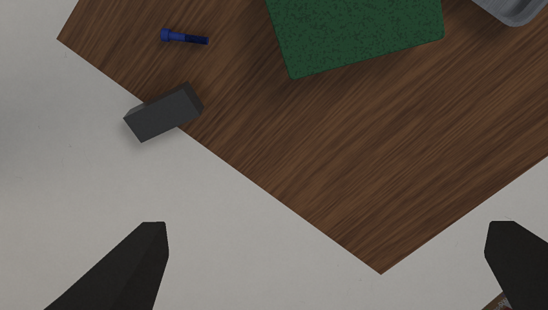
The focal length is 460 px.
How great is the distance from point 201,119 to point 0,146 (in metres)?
0.180

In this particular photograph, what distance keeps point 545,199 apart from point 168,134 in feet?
1.029

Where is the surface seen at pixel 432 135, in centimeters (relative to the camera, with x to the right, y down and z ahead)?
(12.3, -1.5, 35.6)

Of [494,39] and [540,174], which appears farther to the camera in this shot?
[540,174]

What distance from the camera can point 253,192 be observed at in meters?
0.396

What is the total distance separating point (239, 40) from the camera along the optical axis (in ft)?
1.082

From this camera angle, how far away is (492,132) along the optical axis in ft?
1.153

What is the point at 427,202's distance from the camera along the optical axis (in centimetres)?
38.8

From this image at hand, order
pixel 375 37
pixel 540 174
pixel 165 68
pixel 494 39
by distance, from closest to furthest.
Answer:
pixel 375 37, pixel 494 39, pixel 165 68, pixel 540 174

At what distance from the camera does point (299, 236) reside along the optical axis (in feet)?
1.370

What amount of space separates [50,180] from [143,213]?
8.6 centimetres

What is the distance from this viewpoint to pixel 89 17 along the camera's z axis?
0.329m

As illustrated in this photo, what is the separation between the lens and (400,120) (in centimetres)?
35.2

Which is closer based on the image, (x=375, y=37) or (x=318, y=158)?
(x=375, y=37)

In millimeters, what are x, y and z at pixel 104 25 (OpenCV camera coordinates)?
(-122, -94, 331)

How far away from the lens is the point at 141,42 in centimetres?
33.6

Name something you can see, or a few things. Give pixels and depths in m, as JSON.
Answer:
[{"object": "bolt", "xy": [182, 37], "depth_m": 0.324}, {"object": "sponge", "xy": [349, 30], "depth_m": 0.283}, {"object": "block", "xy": [164, 112], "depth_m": 0.345}]

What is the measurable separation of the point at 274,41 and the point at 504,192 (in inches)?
8.87
